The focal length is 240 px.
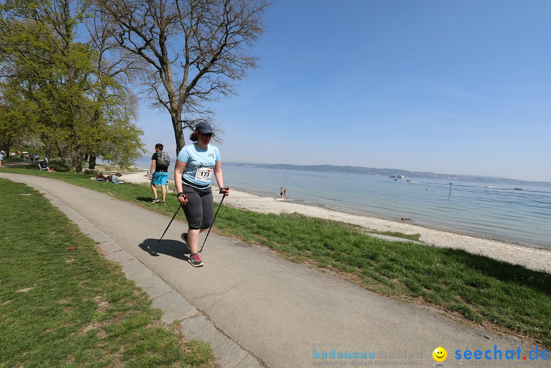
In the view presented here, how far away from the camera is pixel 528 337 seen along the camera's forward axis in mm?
2643

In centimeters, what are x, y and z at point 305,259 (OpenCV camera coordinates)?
(58, 147, 477)

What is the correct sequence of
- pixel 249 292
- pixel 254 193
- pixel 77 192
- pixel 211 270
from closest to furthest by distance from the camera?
1. pixel 249 292
2. pixel 211 270
3. pixel 77 192
4. pixel 254 193

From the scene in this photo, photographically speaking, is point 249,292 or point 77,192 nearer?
point 249,292

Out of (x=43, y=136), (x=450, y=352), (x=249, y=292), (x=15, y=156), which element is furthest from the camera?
(x=15, y=156)

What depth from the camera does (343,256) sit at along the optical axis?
476 centimetres

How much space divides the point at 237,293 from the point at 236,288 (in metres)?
0.14

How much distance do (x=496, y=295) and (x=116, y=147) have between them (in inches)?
996

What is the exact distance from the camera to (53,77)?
18719 millimetres

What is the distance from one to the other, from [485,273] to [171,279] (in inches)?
205

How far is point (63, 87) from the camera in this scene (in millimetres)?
18969

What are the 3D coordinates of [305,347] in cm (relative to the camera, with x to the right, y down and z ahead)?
(29, 156, 232)

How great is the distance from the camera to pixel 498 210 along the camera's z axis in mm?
28109

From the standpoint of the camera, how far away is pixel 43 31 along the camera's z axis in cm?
1867

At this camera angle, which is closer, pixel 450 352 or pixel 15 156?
pixel 450 352

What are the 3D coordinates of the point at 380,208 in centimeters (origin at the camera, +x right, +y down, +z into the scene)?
(1094, 252, 2527)

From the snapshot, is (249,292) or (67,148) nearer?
(249,292)

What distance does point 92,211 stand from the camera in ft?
24.0

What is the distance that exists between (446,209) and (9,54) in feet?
138

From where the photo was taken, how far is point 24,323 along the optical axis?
2240 millimetres

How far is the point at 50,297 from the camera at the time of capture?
2717mm

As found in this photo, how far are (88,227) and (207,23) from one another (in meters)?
13.2

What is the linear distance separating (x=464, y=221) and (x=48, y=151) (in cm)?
4247
